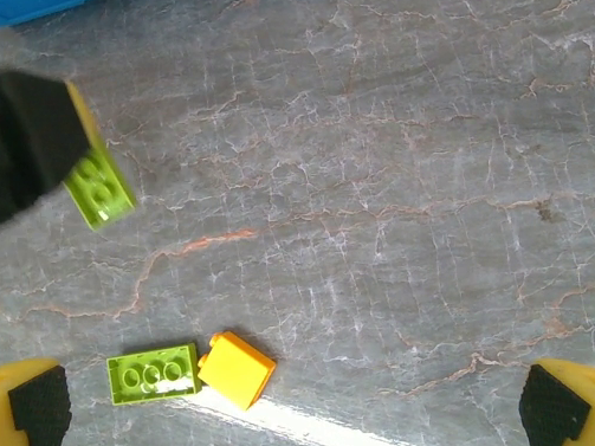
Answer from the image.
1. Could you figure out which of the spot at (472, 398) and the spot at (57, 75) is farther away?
the spot at (57, 75)
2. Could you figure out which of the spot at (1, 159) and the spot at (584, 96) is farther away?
the spot at (584, 96)
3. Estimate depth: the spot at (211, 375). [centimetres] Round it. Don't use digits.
twenty-nine centimetres
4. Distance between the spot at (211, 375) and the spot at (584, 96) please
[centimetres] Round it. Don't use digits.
twenty-eight centimetres
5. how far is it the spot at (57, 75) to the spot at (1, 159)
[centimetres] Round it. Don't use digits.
twenty-one centimetres
